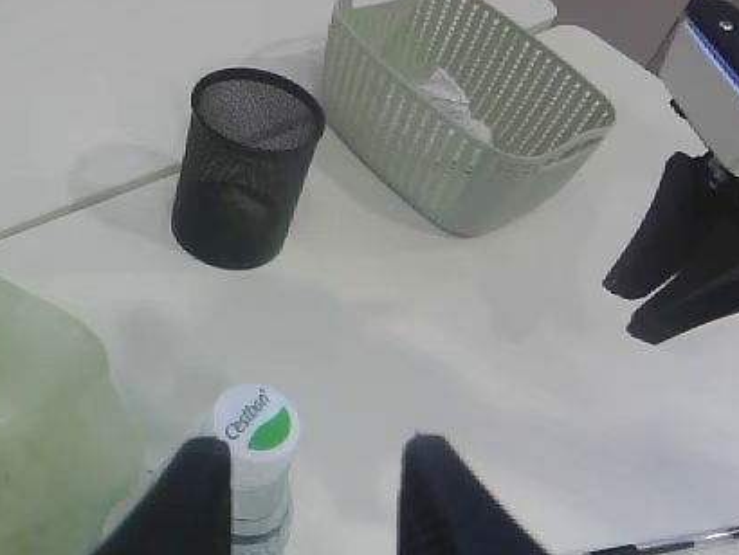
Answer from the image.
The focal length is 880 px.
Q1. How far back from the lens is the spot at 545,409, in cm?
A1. 58.1 centimeters from the camera.

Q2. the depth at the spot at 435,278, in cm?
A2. The depth is 63.5 centimeters.

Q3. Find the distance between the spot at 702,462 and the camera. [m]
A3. It's 0.593 meters away.

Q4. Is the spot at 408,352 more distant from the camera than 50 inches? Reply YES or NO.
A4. NO.

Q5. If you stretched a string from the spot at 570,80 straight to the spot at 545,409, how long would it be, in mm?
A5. Looks like 274 millimeters.

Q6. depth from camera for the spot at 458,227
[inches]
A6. Looks like 26.2 inches.

